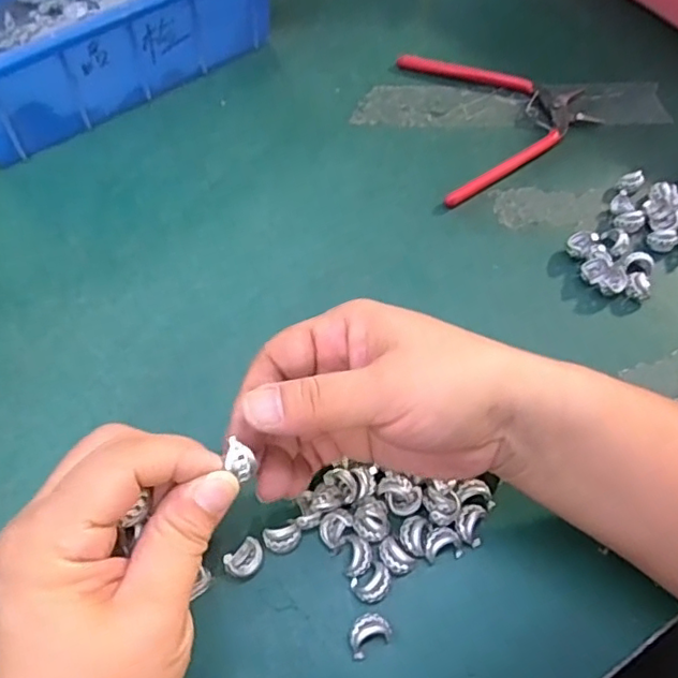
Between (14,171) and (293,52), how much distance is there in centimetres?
21.6

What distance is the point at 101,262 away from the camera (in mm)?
368

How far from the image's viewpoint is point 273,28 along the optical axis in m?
0.477

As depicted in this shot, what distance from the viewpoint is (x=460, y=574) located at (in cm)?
28.8

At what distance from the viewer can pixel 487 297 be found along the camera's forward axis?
36.9 cm

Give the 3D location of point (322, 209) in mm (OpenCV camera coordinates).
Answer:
(-10, -81, 390)

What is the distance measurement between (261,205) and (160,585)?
0.835 ft

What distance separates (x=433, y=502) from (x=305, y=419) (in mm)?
100

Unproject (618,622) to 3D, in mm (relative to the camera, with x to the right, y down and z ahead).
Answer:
(129, 131, 286)

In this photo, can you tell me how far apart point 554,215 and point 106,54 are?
0.303 meters

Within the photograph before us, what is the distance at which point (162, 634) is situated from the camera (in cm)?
19.6

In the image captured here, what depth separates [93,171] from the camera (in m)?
0.404

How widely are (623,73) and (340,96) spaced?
0.216 metres

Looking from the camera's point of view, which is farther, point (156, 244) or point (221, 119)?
point (221, 119)

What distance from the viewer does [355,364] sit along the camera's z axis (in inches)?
9.52

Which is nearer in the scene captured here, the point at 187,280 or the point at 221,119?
the point at 187,280

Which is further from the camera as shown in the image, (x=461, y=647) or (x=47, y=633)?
(x=461, y=647)

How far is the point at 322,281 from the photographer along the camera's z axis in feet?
1.197

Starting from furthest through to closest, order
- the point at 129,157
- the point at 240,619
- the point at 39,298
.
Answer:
the point at 129,157 > the point at 39,298 > the point at 240,619

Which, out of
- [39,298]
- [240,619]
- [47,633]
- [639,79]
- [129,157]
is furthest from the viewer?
[639,79]

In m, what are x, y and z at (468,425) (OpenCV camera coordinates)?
(0.047, 0.032, 0.228)

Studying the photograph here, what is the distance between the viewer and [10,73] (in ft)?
1.173

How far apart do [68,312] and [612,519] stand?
0.966 ft
